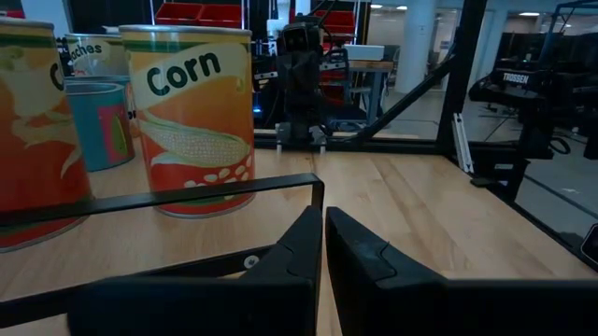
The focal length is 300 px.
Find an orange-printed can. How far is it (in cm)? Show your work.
Position in the image: (190, 61)
Edge pixels: (136, 108), (250, 105)
Size in the image = sqrt((250 - 136)^2 + (108 - 105)^2) = 114 px
Physical size ≈ 6.0 cm
Distance from the camera = focal length * physical size / size in the image = 300 * 6.0 / 114 = 15.8 cm
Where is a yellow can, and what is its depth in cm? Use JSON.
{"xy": [96, 50], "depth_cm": 34.5}
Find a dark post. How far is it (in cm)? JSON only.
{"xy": [472, 27], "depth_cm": 64.8}
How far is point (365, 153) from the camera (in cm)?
75.2
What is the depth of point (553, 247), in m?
0.417
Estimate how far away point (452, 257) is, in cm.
39.0
